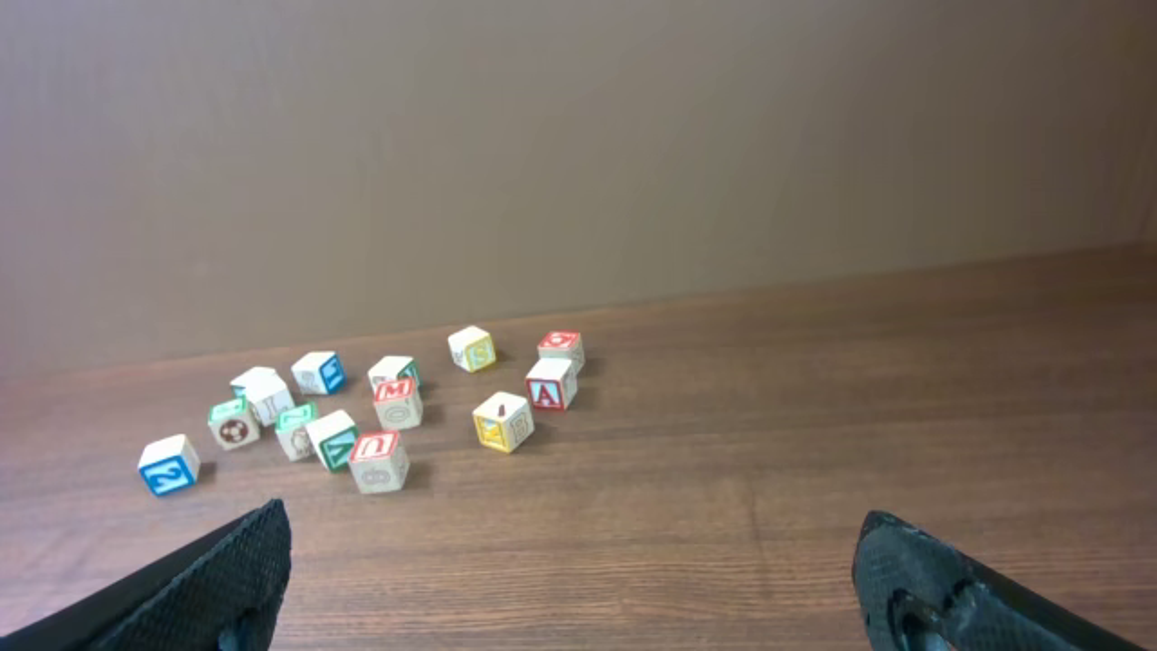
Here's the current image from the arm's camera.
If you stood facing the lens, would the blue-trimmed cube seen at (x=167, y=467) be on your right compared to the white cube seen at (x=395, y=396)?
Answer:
Yes.
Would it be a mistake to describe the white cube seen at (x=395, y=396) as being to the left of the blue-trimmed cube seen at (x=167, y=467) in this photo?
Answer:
Yes.
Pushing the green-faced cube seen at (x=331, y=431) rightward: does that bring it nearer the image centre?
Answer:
Yes.
